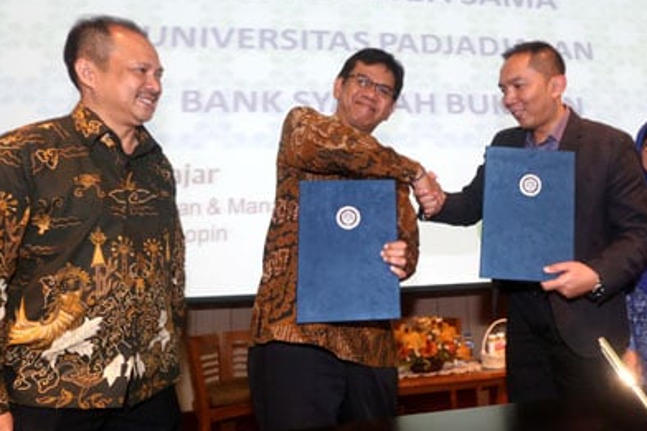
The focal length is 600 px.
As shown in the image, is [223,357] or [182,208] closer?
[182,208]

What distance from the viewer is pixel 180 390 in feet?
12.7

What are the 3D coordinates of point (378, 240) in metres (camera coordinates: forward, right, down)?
(1.36, 0.13, 0.06)

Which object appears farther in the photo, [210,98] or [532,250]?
[210,98]

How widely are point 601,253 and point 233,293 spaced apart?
189 cm

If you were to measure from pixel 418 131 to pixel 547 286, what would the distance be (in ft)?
5.88

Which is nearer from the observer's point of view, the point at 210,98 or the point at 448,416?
the point at 448,416

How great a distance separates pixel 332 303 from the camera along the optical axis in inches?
52.8

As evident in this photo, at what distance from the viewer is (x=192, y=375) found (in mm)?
3411

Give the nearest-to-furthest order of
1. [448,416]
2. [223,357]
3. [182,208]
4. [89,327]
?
[448,416] < [89,327] < [182,208] < [223,357]

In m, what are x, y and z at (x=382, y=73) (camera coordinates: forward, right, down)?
(1.60, 0.16, -0.38)

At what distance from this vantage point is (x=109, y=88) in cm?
149

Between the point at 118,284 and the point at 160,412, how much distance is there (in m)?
0.33

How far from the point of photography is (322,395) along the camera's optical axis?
138cm

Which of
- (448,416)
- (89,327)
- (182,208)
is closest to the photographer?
(448,416)

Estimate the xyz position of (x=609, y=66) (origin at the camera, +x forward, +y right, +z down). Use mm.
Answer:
(3205, 1599, -829)

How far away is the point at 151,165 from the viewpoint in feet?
5.06

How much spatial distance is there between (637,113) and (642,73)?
244 millimetres

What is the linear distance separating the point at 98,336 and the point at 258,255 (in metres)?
1.69

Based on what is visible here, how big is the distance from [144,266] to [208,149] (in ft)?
5.35

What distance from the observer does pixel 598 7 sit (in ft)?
10.7

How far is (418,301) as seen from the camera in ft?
12.8

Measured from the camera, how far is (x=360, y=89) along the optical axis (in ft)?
5.25
